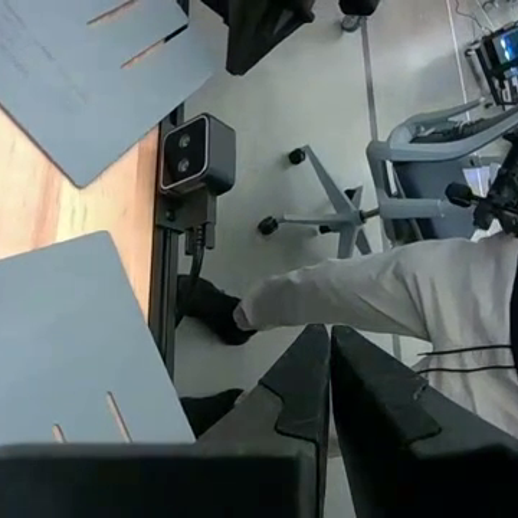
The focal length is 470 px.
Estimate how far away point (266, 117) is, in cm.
181.4
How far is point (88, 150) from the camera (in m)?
0.283
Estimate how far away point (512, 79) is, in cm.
403.8
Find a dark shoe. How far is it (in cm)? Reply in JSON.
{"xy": [206, 304], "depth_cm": 131.9}
